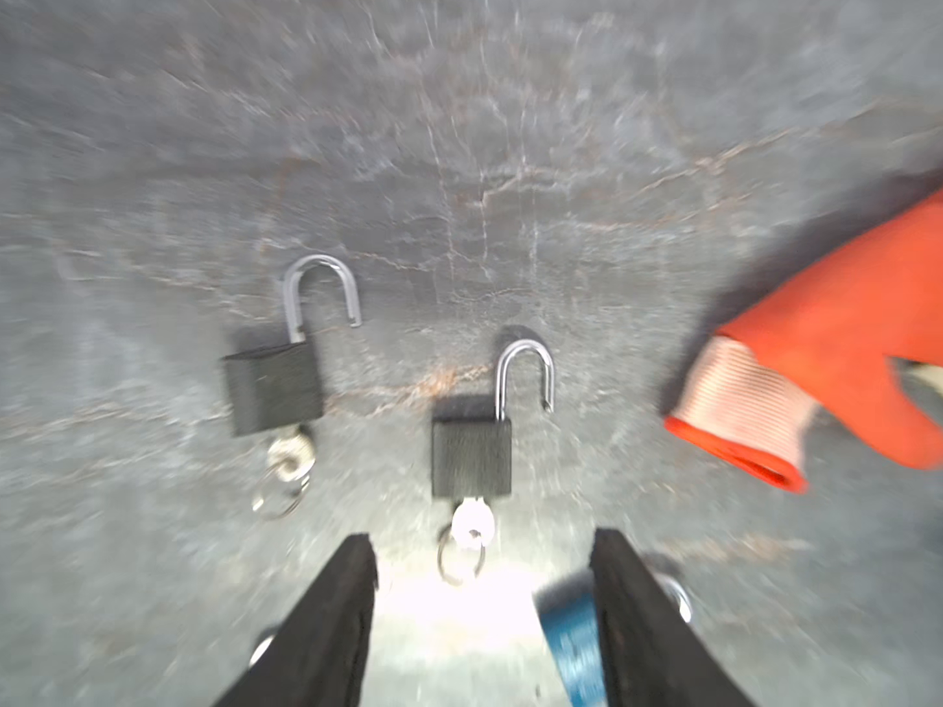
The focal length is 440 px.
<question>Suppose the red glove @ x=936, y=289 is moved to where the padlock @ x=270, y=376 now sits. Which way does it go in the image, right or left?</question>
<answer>Left.</answer>
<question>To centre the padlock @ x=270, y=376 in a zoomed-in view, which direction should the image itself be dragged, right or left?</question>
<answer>Right.</answer>
